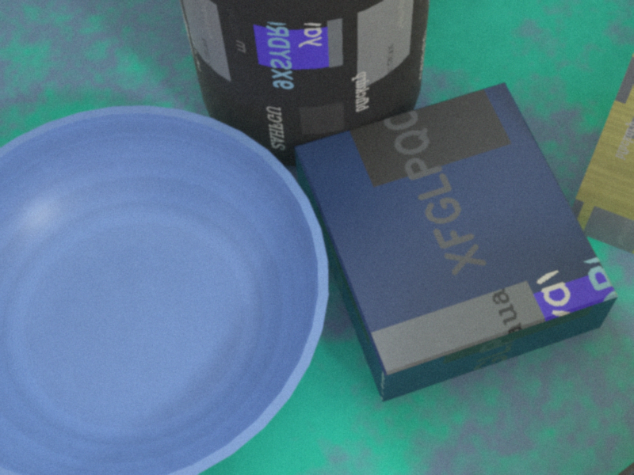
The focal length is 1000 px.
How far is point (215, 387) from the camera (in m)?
0.314
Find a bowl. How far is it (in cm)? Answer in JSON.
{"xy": [149, 293], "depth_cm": 33.1}
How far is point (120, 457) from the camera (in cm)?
29.8
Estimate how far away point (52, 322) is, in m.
0.327
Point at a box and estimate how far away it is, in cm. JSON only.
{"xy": [451, 241], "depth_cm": 31.1}
